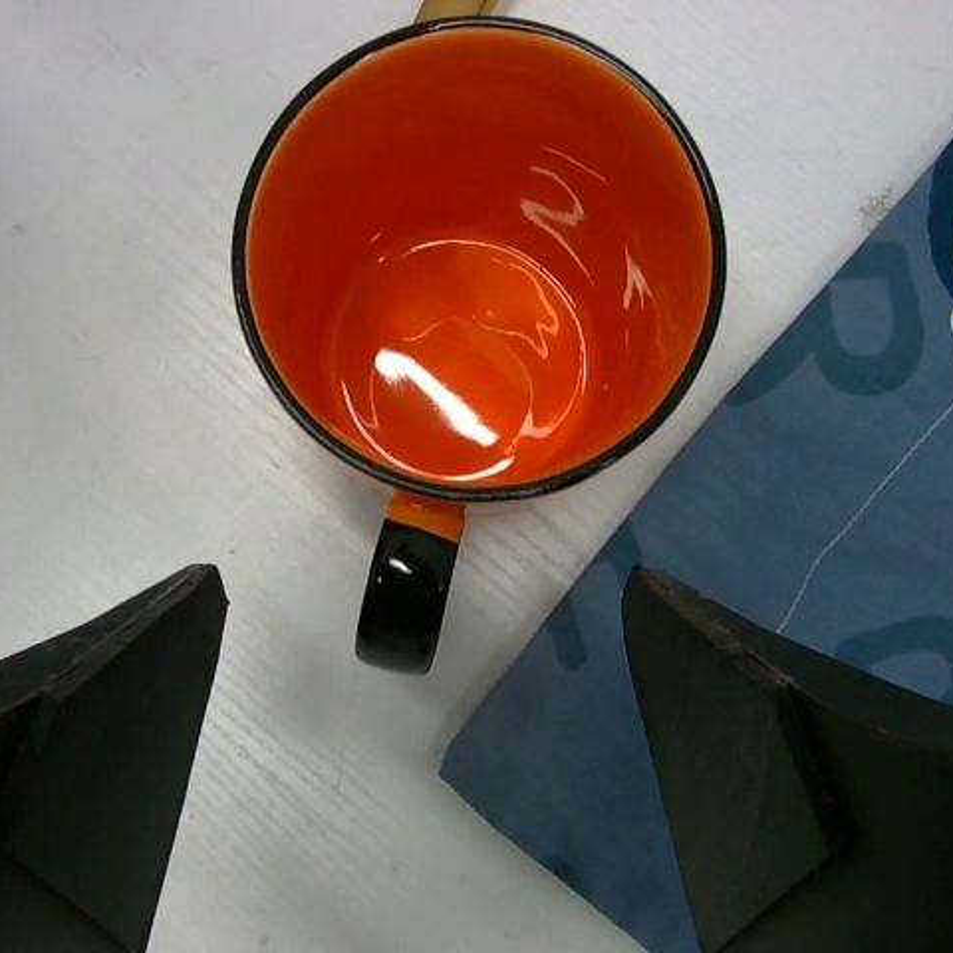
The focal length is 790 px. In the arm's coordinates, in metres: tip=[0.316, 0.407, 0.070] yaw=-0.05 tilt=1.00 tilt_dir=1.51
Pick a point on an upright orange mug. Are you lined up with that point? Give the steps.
Upright orange mug: pixel (481, 259)
Where the gripper would land if it went straight down: (418, 582)
Offset right in the picture ≈ 0.017 m
Offset up in the picture ≈ 0.085 m
Picture right, in the arm's axes = (cos(yaw), sin(yaw)) = (cos(-0.05), sin(-0.05)) = (0.999, -0.050)
Picture up, in the arm's axes = (-sin(yaw), cos(yaw)) = (0.050, 0.999)
Move = offset right × picture right + offset up × picture up = 0.017 × (0.999, -0.050) + 0.085 × (0.050, 0.999) = (0.021, 0.084) m
Goal = tip + move = (0.316, 0.407) + (0.021, 0.084) = (0.337, 0.491) m
Distance to move = √(0.021² + 0.084²) = 0.087 m
Lined up (within 0.02 m)? 0.087 ≥ 0.02, so no
